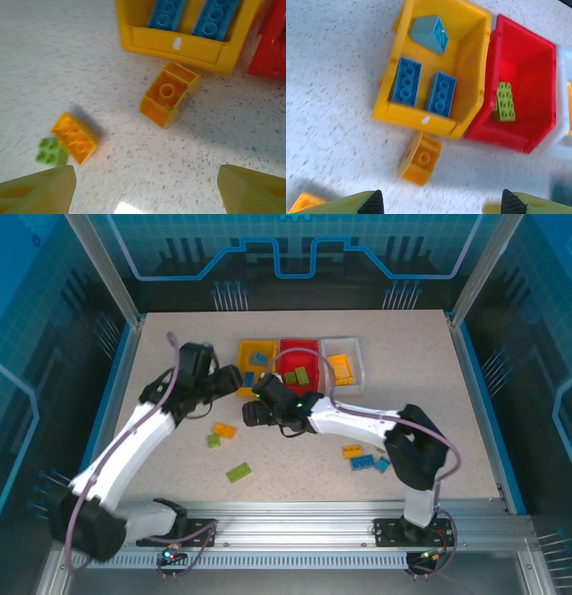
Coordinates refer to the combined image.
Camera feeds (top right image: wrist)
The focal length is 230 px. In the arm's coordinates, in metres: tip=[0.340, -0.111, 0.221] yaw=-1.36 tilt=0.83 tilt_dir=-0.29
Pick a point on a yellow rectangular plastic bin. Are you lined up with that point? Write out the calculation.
Yellow rectangular plastic bin: at (416, 117)
Where the gripper would land, going straight down: (363, 182)
Gap right in the image ~ 0.050 m
Gap up in the image ~ 0.078 m
Image right, in the arm's axes = (cos(yaw), sin(yaw)) = (cos(-1.36), sin(-1.36)) = (0.209, -0.978)
Image up, in the arm's axes = (-sin(yaw), cos(yaw)) = (0.978, 0.209)
Move = gap right * image right + gap up * image up = 0.050 * (0.209, -0.978) + 0.078 * (0.978, 0.209) = (0.087, -0.033) m
Goal = tip + move = (0.340, -0.111) + (0.087, -0.033) = (0.427, -0.144) m
Length of the move = sqrt(0.087**2 + (-0.033)**2) = 0.093 m
Lined up (within 0.02 m)? 0.093 >= 0.02, so no
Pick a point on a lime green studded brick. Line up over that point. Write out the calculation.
Lime green studded brick: at (504, 101)
Where the gripper would land, going straight down: (363, 182)
Gap right in the image ~ 0.204 m
Gap up in the image ~ 0.123 m
Image right, in the arm's axes = (cos(yaw), sin(yaw)) = (cos(-1.36), sin(-1.36)) = (0.209, -0.978)
Image up, in the arm's axes = (-sin(yaw), cos(yaw)) = (0.978, 0.209)
Move = gap right * image right + gap up * image up = 0.204 * (0.209, -0.978) + 0.123 * (0.978, 0.209) = (0.163, -0.174) m
Goal = tip + move = (0.340, -0.111) + (0.163, -0.174) = (0.503, -0.285) m
Length of the move = sqrt(0.163**2 + (-0.174)**2) = 0.238 m
Lined up before the move (within 0.02 m)? 0.238 >= 0.02, so no
